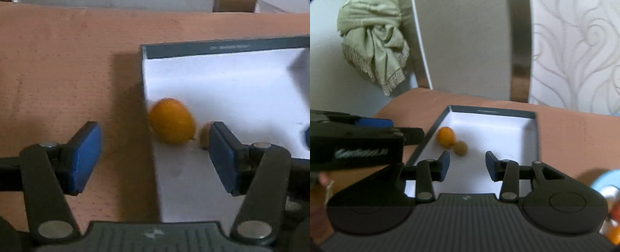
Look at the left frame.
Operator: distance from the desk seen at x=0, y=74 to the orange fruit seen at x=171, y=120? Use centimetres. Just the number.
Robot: 18.0
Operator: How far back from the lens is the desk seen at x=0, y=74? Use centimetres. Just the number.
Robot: 30.6
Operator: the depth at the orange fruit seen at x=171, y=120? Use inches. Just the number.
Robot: 9.7
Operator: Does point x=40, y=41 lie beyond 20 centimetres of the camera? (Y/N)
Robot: Y.
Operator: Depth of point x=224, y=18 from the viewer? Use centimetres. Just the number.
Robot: 37.7
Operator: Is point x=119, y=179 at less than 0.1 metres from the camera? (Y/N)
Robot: N.
